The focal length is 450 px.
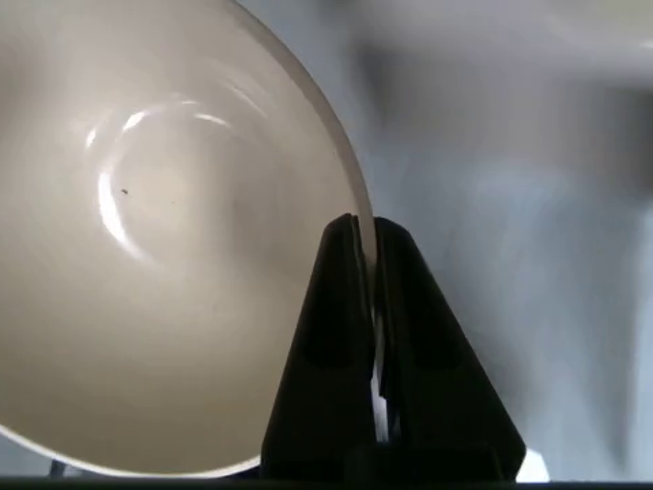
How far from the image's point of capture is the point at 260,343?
154mm

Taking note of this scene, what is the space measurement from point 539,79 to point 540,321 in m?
0.328

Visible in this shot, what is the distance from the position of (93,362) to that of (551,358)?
2.052ft

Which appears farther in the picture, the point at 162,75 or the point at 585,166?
the point at 585,166

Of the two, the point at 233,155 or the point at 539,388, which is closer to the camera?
the point at 233,155

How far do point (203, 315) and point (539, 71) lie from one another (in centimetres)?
52.6

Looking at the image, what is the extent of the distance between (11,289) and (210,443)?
0.089m

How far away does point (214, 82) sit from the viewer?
14.0 centimetres

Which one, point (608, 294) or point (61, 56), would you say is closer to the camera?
point (61, 56)

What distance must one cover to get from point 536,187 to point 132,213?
0.612 m

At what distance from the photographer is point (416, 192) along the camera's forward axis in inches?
26.64

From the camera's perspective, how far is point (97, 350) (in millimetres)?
161

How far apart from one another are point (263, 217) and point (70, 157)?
73 mm

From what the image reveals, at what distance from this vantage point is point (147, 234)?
0.169m

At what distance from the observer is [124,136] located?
160mm

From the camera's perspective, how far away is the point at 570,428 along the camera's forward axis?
61.6 centimetres

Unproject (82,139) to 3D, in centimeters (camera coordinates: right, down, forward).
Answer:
(-8.6, -3.7, 15.8)

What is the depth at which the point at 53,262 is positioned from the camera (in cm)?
16.4

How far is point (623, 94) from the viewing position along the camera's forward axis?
0.506 metres

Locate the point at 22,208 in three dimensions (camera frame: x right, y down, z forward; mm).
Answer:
(-108, -13, 159)

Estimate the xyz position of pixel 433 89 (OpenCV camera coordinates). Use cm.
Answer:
(13.4, -19.6, 55.5)
